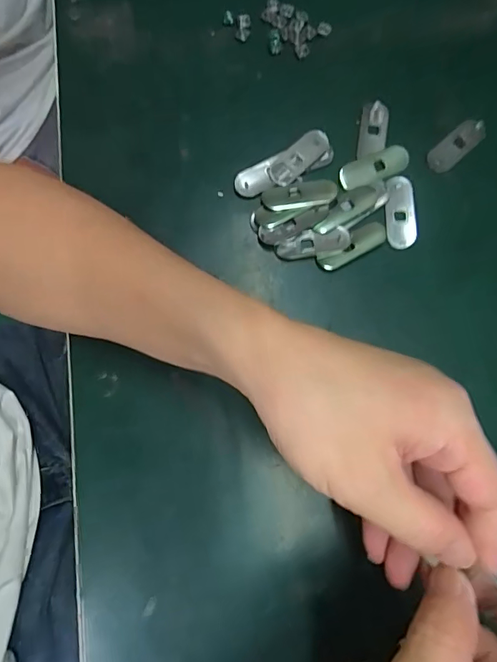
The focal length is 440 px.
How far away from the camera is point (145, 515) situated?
26.6cm

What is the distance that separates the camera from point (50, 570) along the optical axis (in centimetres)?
38.7

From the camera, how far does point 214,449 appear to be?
27.5cm

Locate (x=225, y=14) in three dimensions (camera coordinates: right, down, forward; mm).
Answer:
(-18, -237, 326)

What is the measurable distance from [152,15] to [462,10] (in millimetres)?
234

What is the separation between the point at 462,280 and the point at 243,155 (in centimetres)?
17.1

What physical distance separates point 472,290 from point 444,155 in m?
0.096

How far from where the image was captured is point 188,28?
323 mm

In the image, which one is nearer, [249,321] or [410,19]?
[249,321]

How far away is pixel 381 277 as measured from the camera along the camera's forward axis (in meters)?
0.301

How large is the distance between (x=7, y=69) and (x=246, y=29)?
0.317m

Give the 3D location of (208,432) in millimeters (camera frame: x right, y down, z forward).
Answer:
(-25, 63, 276)

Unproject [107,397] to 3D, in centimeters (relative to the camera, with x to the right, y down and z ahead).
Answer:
(-9.0, 4.2, 27.5)

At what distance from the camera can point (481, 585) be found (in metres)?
0.191

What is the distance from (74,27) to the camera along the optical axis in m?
0.327

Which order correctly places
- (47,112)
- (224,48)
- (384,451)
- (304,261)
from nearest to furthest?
(384,451), (304,261), (224,48), (47,112)

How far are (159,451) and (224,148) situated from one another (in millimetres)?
210

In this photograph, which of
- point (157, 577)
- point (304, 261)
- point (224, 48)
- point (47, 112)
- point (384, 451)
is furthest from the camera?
point (47, 112)

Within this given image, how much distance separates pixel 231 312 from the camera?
7.54 inches

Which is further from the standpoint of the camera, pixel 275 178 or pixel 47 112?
pixel 47 112

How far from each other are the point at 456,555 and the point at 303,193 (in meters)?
0.223

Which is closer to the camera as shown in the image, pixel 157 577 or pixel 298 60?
pixel 157 577

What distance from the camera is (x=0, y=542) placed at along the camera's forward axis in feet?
1.157
